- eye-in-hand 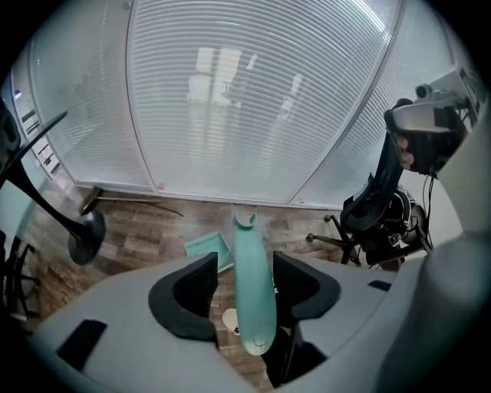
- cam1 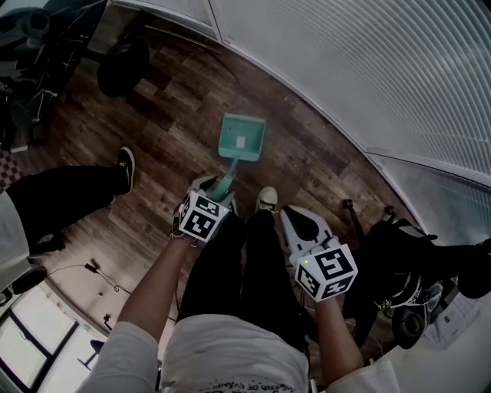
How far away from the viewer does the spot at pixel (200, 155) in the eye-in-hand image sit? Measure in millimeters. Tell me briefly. The depth is 597 mm.
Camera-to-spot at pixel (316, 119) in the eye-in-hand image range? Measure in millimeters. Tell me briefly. About 482 mm from the camera.
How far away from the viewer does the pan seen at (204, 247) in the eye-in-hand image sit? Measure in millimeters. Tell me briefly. 666 mm or so.
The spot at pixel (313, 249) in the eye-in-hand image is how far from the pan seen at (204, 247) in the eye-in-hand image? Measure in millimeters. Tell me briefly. Looks like 850 mm.
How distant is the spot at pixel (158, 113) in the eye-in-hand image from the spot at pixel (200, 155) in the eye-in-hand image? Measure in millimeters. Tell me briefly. roughly 298 mm
